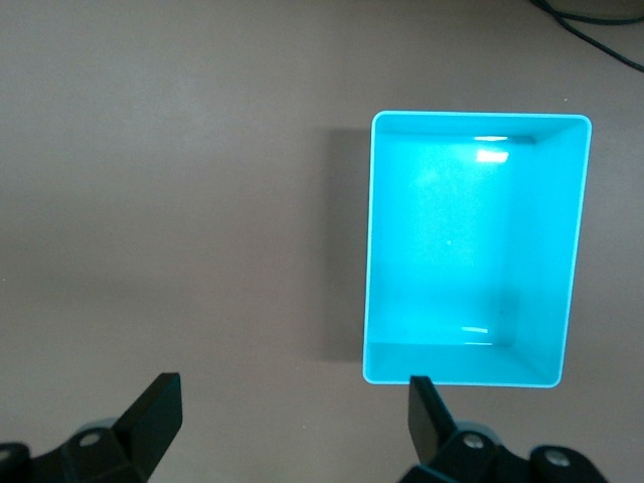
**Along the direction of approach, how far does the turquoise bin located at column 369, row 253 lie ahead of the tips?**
29.7 cm

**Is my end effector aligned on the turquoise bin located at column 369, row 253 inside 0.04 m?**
Nope

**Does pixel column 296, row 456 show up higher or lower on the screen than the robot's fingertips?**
Lower

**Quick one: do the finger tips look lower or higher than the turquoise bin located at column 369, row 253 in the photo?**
Lower

